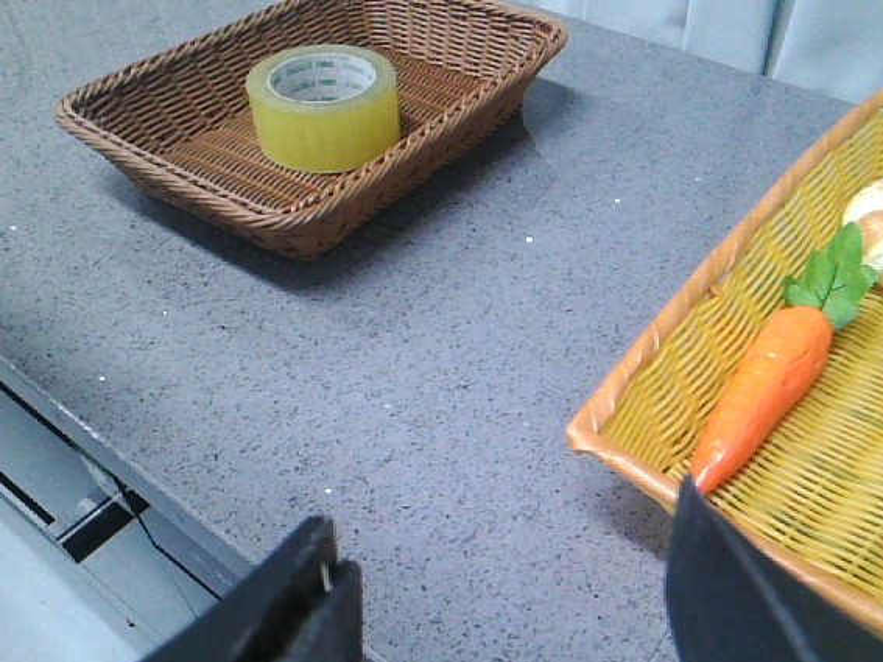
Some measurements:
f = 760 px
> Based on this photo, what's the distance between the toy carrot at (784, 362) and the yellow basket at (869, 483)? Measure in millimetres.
74mm
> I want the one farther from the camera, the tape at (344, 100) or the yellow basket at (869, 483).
The tape
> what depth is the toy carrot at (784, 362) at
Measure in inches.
16.1in
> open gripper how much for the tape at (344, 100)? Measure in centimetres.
10.7cm
